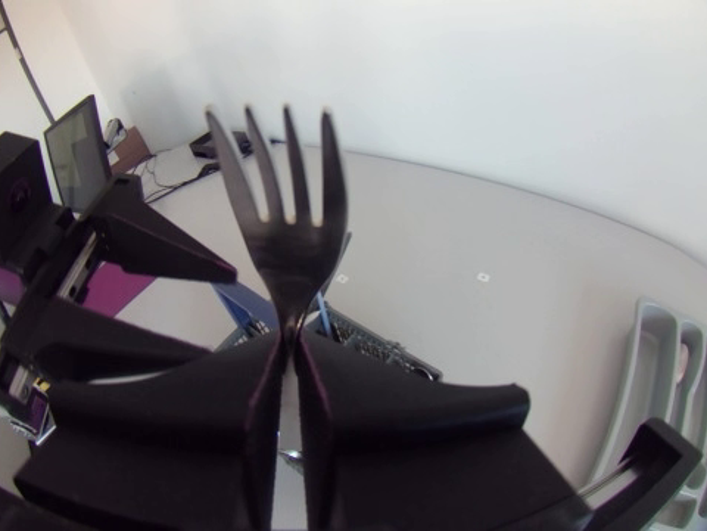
Input: Of the two, the point at x=46, y=120 and the point at x=504, y=96, which is closest to the camera?
Output: point at x=504, y=96
Input: Tell me which of the fork at x=293, y=254 and the point at x=308, y=44 is more distant from the lens.
Output: point at x=308, y=44
Input: I'd like the distance from the camera to the point at x=65, y=242. Report lengths in centimetres. Just the number.
Output: 12.1
